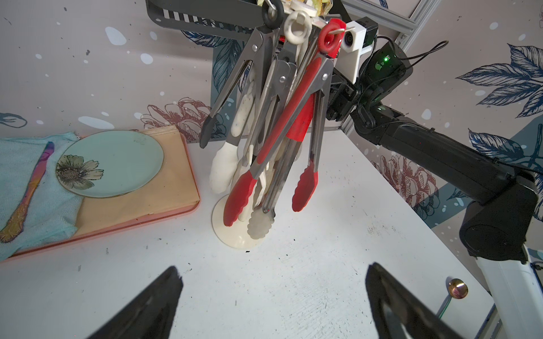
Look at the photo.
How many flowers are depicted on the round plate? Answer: One flower
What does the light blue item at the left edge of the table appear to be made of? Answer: Fabric
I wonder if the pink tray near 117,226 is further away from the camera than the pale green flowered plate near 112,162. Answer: no
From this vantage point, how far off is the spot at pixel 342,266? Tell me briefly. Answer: Approximately 46.6 cm.
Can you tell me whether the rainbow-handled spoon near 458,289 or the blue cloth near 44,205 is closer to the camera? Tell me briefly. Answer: Pretty sure it's the blue cloth.
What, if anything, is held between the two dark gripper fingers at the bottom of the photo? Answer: The gripper is not holding anything.
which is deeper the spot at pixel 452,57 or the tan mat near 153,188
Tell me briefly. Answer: The spot at pixel 452,57, by depth.
